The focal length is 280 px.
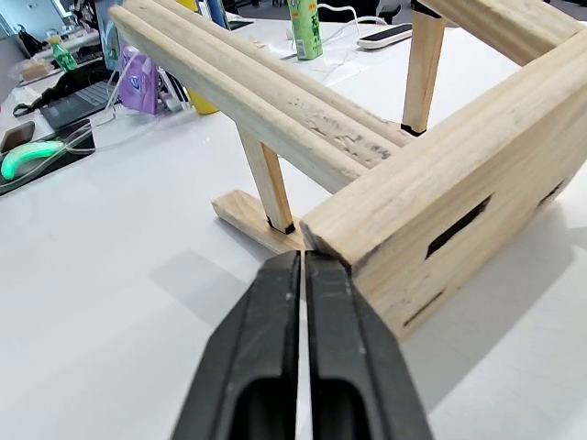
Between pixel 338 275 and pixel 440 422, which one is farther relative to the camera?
pixel 440 422

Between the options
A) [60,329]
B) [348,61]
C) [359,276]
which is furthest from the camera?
[348,61]

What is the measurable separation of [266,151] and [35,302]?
29.2 cm

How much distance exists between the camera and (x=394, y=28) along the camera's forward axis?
69.8 cm

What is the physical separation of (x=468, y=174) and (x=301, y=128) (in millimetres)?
76

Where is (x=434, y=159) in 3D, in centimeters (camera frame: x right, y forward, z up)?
(4.5, 9.3, 2.7)

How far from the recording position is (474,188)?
99 millimetres

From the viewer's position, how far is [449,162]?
9.1cm

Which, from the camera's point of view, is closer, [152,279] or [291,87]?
[291,87]

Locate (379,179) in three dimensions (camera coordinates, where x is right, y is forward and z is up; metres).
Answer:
(0.026, 0.091, 0.020)

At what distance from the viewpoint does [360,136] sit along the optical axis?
114 millimetres

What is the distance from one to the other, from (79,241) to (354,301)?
1.300 feet

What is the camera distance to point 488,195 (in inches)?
4.42

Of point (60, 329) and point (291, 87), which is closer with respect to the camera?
point (291, 87)

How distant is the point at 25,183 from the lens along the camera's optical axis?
0.52m

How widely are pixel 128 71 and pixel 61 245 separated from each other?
0.42 meters

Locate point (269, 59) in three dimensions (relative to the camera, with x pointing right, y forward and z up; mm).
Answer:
(-17, 160, 104)

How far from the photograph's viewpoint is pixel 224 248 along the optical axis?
0.28m

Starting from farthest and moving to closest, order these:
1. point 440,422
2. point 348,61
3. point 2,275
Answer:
point 348,61 → point 2,275 → point 440,422

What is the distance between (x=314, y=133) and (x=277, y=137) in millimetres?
20

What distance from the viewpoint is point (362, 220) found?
8.5 centimetres

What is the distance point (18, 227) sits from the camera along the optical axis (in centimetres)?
40.3

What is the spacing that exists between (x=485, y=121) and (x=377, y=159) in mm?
38
